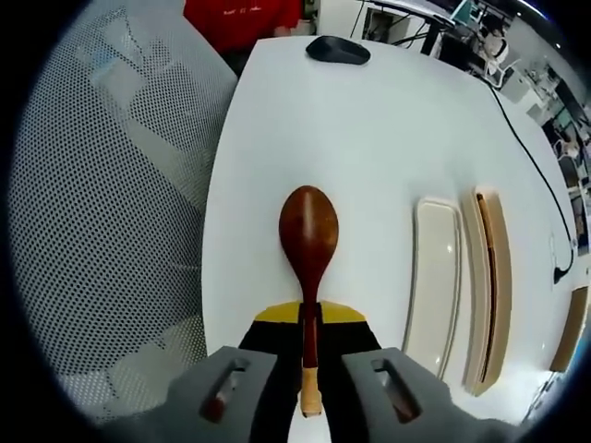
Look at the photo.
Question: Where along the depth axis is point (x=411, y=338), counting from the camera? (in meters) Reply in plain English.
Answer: Somewhere near 0.121 meters.

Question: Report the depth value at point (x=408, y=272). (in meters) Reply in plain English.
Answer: Approximately 0.139 meters.

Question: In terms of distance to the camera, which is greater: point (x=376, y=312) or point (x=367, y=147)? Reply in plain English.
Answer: Probably point (x=367, y=147).

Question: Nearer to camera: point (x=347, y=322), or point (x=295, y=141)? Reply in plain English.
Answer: Point (x=347, y=322) is the nearer one.

